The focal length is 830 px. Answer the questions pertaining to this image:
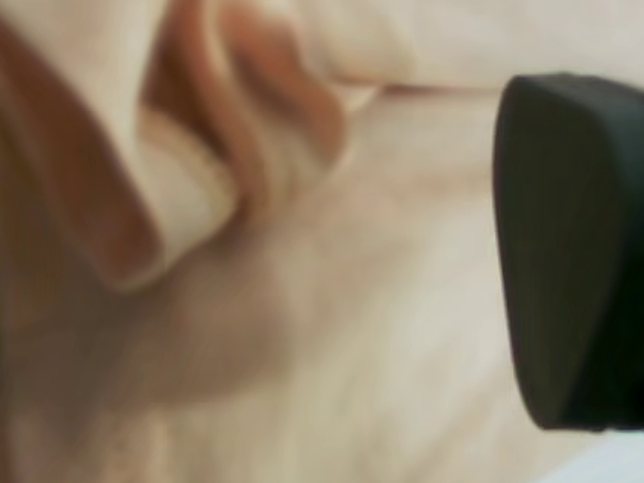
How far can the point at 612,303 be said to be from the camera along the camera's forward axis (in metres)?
0.079

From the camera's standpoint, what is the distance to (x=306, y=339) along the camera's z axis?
123 millimetres

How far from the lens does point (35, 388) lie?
0.100 metres

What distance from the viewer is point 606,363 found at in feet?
0.273

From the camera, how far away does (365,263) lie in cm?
12.5
